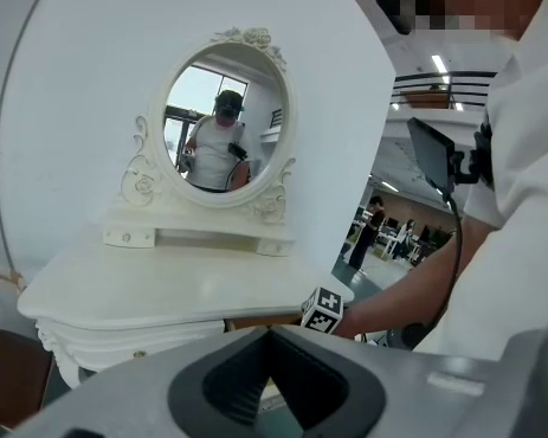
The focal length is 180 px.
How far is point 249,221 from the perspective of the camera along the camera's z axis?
77.2 cm

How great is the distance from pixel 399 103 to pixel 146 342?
4.338 metres

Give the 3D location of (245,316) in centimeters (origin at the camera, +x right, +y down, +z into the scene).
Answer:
(-7.1, 24.8, 40.7)

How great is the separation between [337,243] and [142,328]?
1.123 meters

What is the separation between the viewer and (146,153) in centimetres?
51.9

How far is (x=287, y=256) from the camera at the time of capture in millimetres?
784

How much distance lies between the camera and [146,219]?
20.14 inches

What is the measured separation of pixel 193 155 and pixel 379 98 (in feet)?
3.701

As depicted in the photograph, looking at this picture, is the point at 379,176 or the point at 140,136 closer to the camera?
the point at 140,136

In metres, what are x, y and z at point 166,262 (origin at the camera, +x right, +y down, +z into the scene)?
(-0.331, 0.127, 0.481)

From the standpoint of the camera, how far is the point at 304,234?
0.969 metres

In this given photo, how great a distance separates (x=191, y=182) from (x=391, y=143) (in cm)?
402.4

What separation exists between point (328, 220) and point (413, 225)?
4.962m

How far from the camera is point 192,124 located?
603 mm

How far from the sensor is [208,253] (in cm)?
61.2

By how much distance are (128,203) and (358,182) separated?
3.863 feet

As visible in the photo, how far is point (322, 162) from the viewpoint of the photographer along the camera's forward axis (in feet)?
2.881

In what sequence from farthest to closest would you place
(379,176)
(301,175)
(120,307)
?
(379,176)
(301,175)
(120,307)

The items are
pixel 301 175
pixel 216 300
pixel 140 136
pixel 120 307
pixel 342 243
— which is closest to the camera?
pixel 120 307

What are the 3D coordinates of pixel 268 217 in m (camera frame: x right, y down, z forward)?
(-0.026, -0.009, 0.806)

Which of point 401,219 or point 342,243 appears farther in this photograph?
point 401,219

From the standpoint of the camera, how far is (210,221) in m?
0.666

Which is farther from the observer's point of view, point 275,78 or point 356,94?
point 356,94
